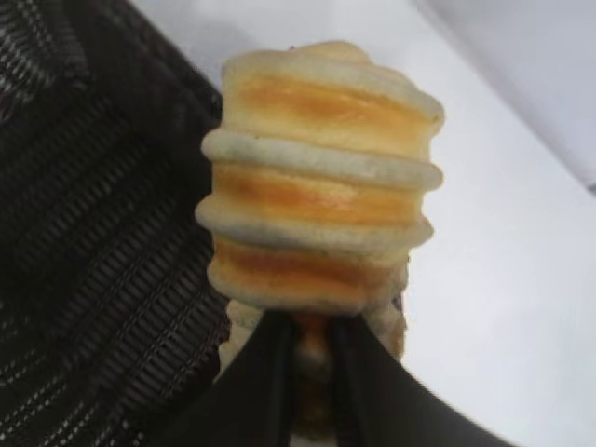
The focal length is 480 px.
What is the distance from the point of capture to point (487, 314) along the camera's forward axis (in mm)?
309

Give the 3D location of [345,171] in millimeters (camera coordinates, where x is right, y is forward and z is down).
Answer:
(9, 100, -9)

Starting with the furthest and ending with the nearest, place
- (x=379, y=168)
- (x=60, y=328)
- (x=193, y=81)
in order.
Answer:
(x=60, y=328) → (x=193, y=81) → (x=379, y=168)

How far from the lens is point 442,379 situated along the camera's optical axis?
0.964ft

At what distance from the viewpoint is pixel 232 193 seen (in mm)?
111

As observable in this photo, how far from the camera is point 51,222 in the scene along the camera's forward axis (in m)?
0.272

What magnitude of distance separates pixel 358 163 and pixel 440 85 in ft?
0.858

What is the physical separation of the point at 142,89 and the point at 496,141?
23.6 cm

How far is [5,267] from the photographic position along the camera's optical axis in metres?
0.264

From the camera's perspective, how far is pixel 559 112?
33.9 cm

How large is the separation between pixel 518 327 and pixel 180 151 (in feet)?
0.784

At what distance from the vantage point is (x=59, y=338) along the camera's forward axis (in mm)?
262

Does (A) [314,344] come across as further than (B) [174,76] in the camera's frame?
No

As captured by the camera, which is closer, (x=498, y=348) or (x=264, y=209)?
(x=264, y=209)

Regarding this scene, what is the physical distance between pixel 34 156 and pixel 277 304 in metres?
0.232

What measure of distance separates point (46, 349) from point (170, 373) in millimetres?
66

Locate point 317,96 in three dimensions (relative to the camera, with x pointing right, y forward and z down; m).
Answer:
(0.003, 0.103, -0.025)

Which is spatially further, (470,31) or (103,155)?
(470,31)

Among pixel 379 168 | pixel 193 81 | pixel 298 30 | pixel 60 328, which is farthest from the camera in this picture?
pixel 298 30

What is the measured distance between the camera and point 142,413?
26.3cm

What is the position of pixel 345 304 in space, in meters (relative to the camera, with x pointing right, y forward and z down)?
(0.010, 0.103, 0.020)

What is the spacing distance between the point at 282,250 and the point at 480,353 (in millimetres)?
242

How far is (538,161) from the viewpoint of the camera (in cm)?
34.0
